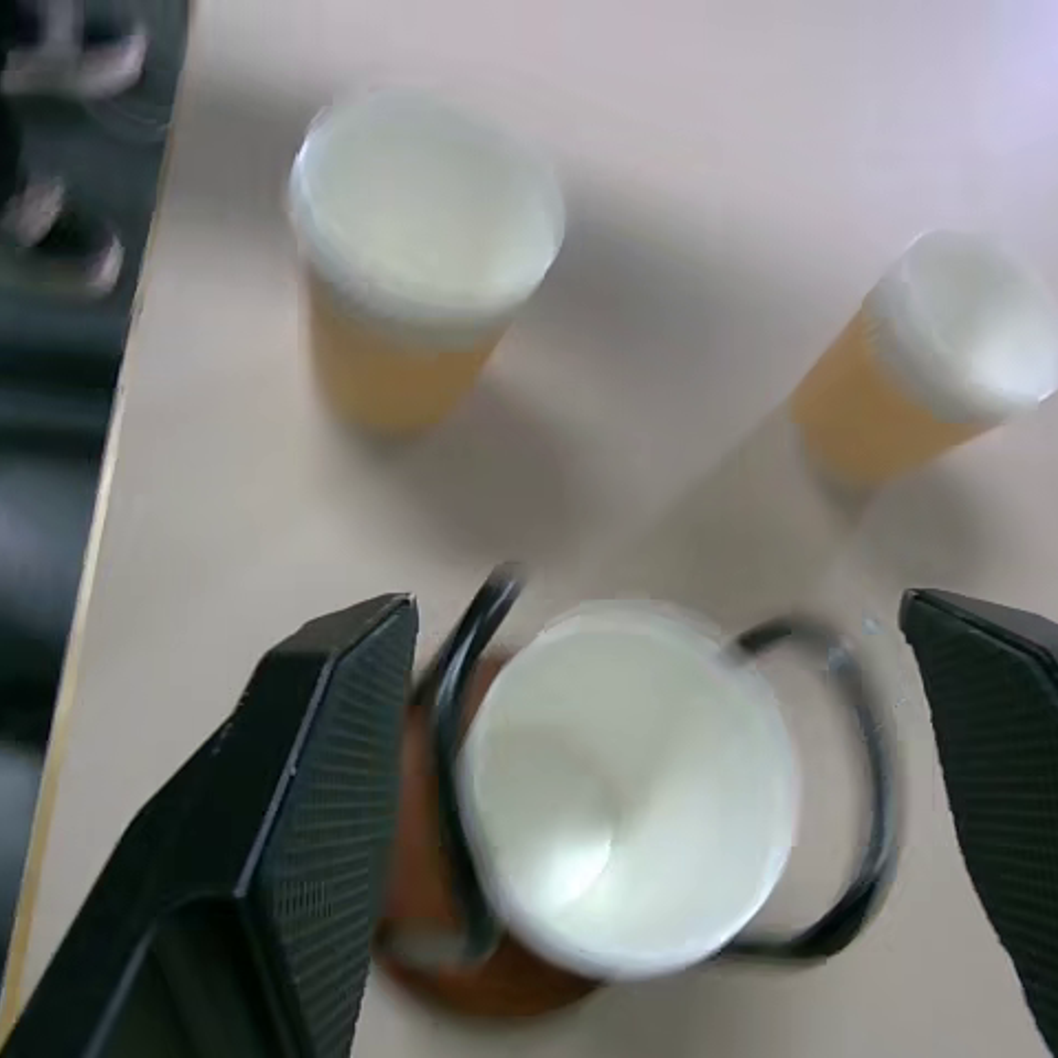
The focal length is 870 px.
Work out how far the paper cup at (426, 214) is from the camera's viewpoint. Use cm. 27.3 centimetres
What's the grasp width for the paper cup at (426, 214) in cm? 6.6 centimetres
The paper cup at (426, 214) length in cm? 9.3 centimetres
